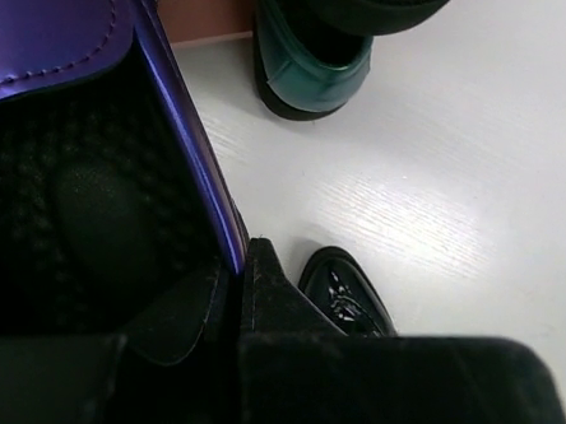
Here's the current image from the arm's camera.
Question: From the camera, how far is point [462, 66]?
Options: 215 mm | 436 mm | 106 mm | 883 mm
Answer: 436 mm

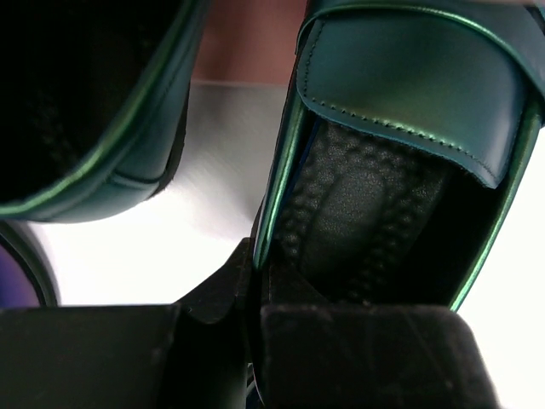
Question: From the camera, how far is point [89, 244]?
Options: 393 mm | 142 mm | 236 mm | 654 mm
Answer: 236 mm

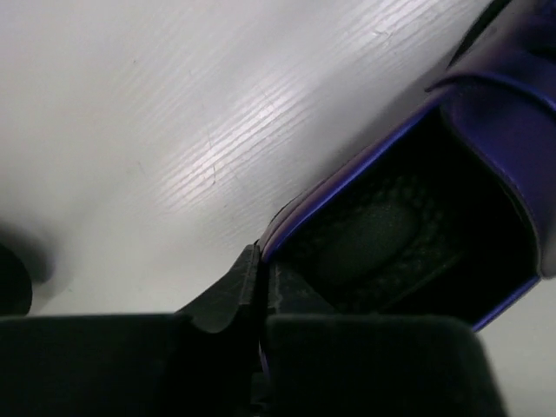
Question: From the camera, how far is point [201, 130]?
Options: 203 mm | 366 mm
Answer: 203 mm

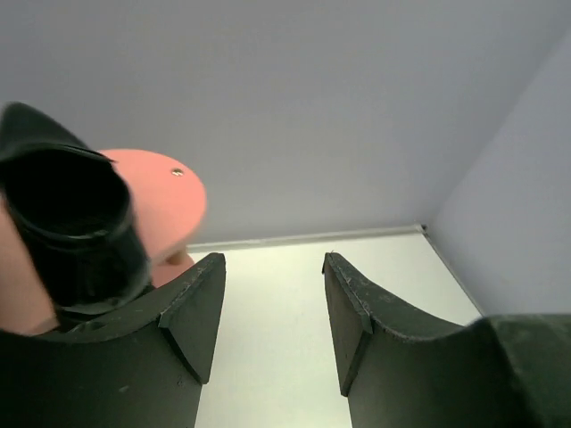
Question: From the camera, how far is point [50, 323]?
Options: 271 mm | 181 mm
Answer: 271 mm

